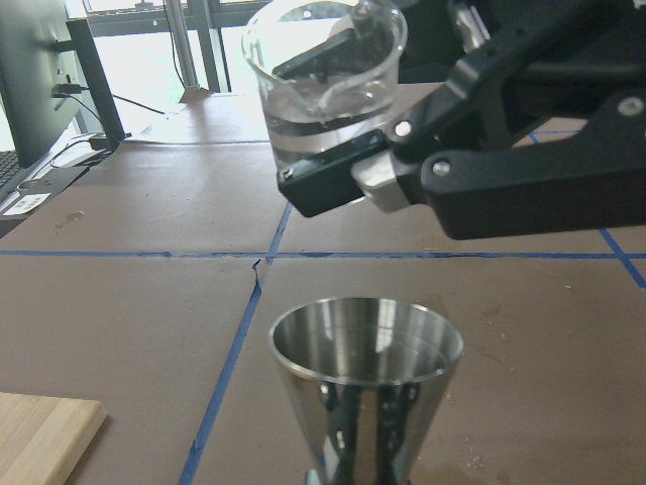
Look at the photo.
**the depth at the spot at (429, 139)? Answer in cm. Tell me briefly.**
The spot at (429, 139) lies at roughly 13.8cm from the camera.

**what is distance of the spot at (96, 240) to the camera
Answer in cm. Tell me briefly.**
The spot at (96, 240) lies at roughly 63.9cm from the camera.

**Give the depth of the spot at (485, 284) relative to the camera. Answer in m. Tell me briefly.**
From the lens, the spot at (485, 284) is about 0.497m away.

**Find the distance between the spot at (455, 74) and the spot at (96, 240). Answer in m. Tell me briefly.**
Measured in 3D, the distance from the spot at (455, 74) to the spot at (96, 240) is 0.612m.

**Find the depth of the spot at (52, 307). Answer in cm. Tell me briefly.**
The spot at (52, 307) lies at roughly 51.8cm from the camera.

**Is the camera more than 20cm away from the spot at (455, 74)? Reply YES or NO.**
NO.

